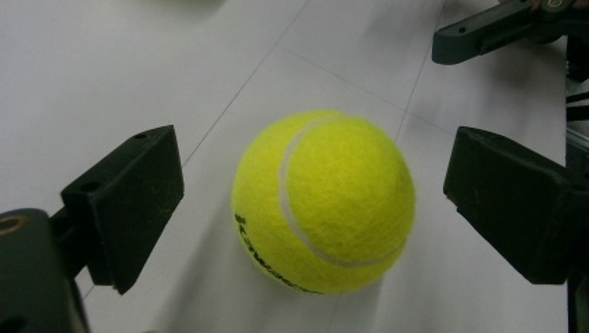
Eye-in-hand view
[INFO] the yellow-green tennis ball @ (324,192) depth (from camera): 0.083m.
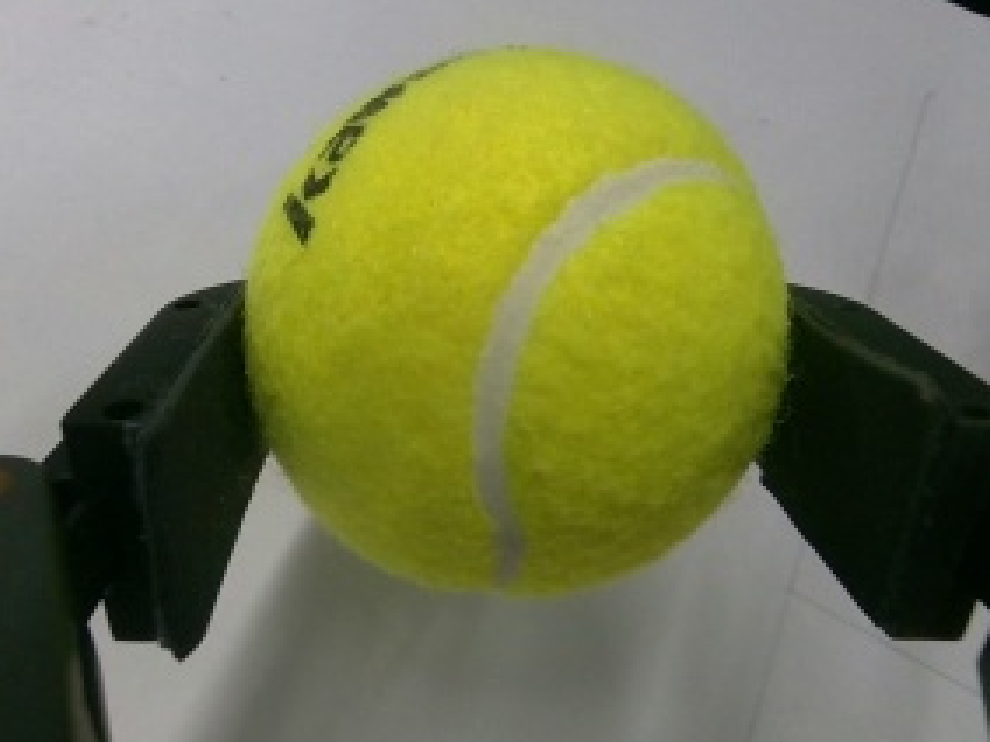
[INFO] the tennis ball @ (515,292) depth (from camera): 0.075m.
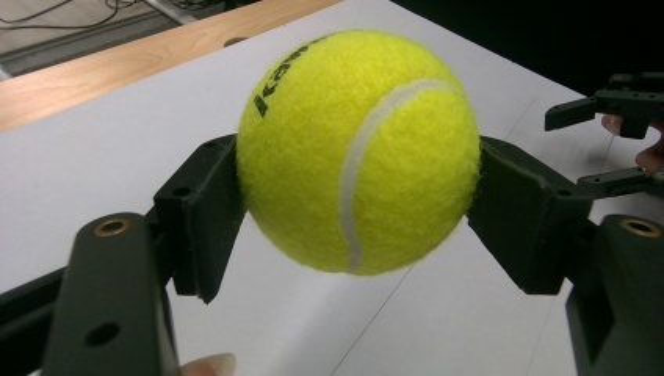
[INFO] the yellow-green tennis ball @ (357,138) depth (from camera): 0.077m.
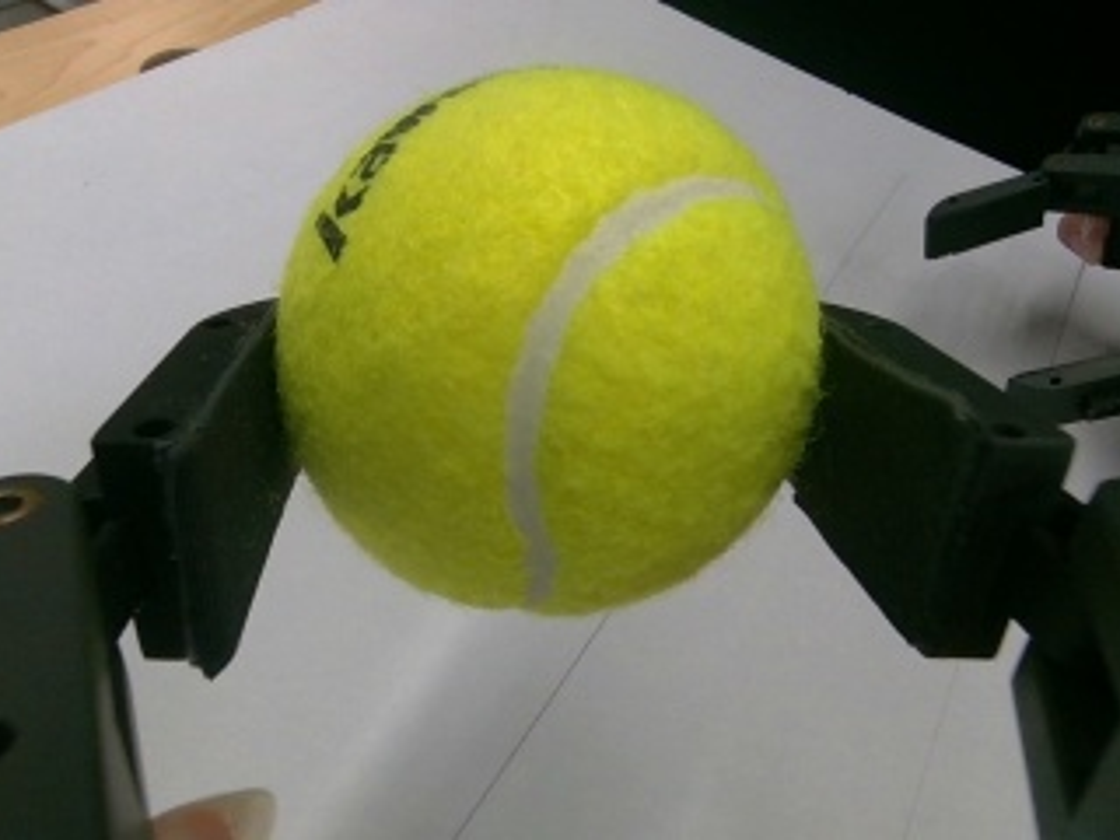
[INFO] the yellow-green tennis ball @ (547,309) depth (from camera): 0.077m.
